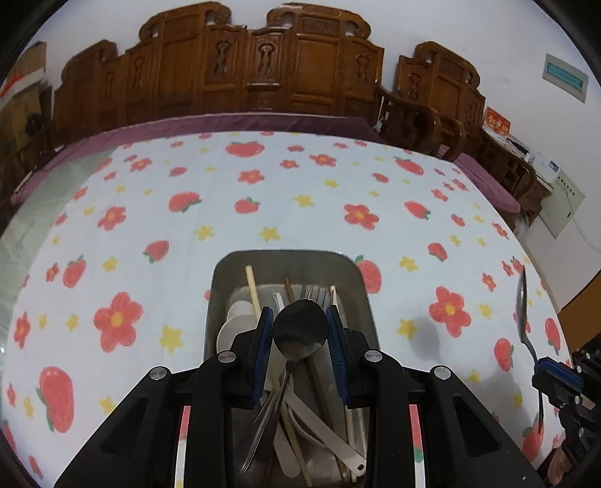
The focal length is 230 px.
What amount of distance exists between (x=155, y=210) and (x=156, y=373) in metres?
0.298

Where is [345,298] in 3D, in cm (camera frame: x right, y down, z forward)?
(4.4, 4.3, 22.3)

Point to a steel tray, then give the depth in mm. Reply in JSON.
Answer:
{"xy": [285, 257], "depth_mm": 202}

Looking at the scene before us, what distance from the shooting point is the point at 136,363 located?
0.159m

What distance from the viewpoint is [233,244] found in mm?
265

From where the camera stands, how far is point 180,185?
332mm

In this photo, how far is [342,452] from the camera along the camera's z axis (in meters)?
0.121

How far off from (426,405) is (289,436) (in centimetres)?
12.3

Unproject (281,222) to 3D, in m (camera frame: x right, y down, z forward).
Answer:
(-0.025, -0.042, 0.298)

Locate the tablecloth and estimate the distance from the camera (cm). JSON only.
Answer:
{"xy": [300, 187], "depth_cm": 35.5}

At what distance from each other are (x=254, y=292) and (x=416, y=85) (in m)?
1.406

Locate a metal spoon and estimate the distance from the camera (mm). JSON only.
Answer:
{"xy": [300, 330], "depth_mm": 125}

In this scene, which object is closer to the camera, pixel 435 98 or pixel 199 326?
pixel 199 326

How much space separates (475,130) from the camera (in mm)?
1031

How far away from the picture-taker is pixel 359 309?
7.51 inches

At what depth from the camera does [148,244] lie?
0.817ft

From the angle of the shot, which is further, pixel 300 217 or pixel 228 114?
pixel 228 114

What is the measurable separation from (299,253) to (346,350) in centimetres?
12.1

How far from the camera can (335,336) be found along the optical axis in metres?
0.099

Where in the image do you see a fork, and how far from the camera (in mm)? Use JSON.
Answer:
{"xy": [312, 290], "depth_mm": 232}

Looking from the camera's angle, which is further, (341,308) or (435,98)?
(435,98)
